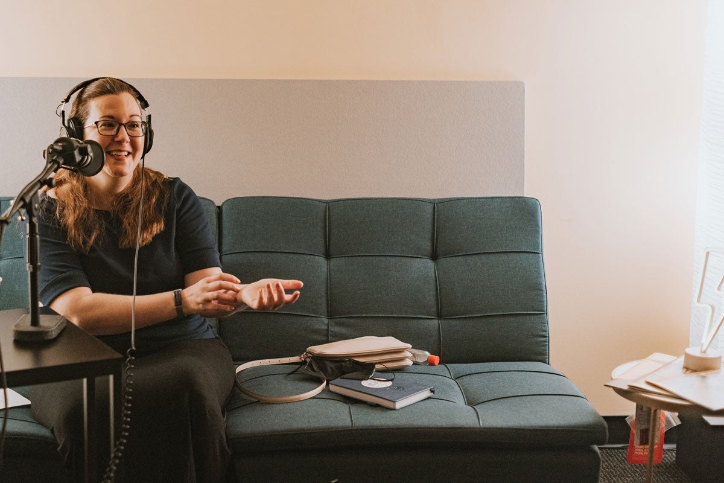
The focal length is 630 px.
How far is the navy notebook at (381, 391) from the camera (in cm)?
172.4
